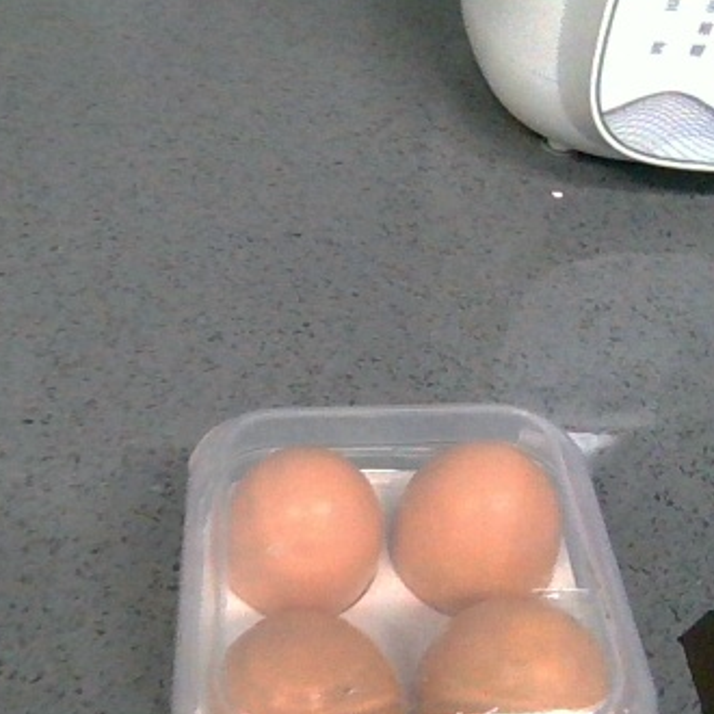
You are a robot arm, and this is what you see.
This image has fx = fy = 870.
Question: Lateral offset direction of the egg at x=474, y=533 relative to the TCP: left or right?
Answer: Right, as far as I can tell.

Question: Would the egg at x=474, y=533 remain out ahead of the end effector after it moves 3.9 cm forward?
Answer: yep

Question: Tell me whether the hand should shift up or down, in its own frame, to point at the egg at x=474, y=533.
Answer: Move the gripper down.

